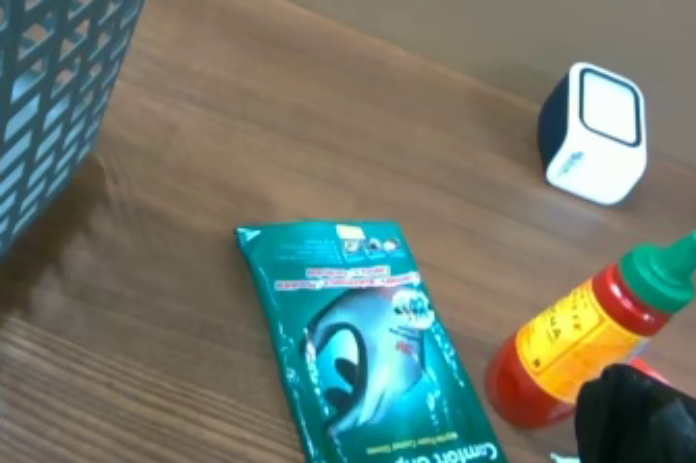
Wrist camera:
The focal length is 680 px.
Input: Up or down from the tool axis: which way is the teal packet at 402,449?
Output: down
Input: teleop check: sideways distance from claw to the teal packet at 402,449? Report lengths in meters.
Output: 0.078 right
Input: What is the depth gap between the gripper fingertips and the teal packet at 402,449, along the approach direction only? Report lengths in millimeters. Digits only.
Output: 215
